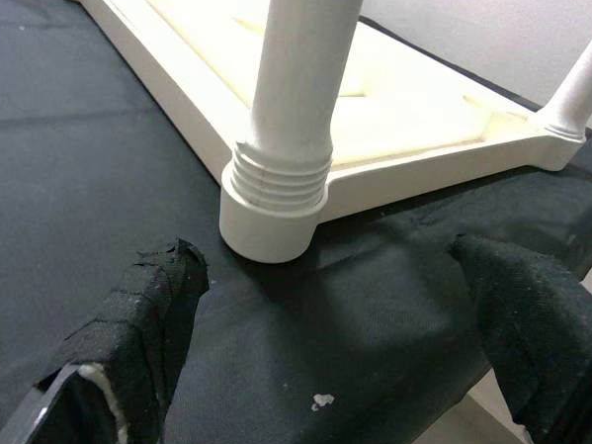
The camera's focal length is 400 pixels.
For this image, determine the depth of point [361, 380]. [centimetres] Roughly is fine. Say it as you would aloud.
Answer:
Seventeen centimetres
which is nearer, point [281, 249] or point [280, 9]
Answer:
Point [280, 9]
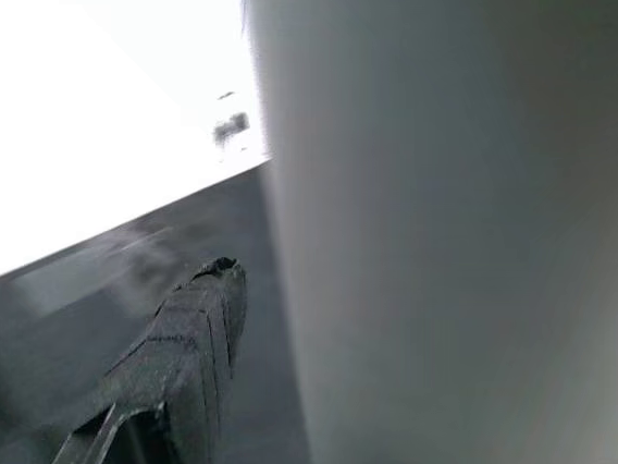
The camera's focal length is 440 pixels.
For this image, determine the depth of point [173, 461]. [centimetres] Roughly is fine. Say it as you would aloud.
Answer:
Six centimetres
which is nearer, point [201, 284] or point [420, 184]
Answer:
Point [420, 184]
